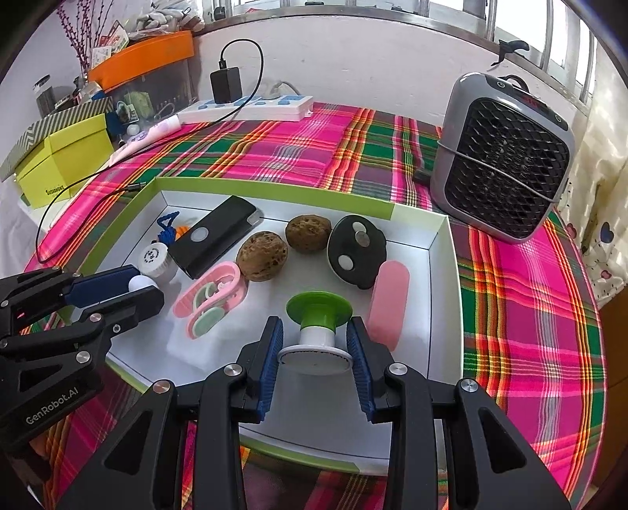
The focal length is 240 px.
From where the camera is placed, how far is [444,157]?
0.515 ft

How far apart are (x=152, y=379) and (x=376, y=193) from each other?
0.732 ft

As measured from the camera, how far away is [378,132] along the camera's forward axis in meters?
0.30

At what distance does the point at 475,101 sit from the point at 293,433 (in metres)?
0.23

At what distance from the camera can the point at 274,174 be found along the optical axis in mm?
222

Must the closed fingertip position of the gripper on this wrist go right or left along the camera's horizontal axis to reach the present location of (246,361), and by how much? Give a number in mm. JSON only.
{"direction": "left", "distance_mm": 26}

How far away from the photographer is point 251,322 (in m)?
0.14

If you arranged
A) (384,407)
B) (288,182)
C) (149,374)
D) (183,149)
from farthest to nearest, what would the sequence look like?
(183,149)
(288,182)
(149,374)
(384,407)

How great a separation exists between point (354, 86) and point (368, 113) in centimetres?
10.4

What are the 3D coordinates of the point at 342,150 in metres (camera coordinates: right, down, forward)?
(0.036, -0.131, 0.258)

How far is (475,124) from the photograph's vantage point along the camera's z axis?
4.76 inches

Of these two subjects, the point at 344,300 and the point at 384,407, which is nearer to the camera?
the point at 384,407

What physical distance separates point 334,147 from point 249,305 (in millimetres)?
214

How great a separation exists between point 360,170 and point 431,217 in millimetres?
111

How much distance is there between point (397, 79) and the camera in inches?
13.79

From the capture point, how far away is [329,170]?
0.749ft

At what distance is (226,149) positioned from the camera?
26.6 centimetres

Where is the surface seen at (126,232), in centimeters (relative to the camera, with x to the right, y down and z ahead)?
(-15.5, -2.6, 15.7)

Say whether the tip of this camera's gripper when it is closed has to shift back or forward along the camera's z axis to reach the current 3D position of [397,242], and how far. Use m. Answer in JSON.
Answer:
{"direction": "forward", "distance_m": 0.037}

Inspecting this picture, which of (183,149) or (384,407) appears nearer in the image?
(384,407)

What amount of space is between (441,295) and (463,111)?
132 millimetres

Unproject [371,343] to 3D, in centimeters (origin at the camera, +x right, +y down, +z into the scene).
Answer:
(2.5, 3.4, 9.5)

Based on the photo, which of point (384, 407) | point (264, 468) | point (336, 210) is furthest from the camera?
point (336, 210)

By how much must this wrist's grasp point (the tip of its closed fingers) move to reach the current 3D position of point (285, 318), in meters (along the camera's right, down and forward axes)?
(-0.016, -0.005, 0.007)

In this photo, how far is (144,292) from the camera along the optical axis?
0.368 feet

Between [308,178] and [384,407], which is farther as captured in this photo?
[308,178]

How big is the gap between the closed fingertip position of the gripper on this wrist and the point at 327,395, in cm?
3.7
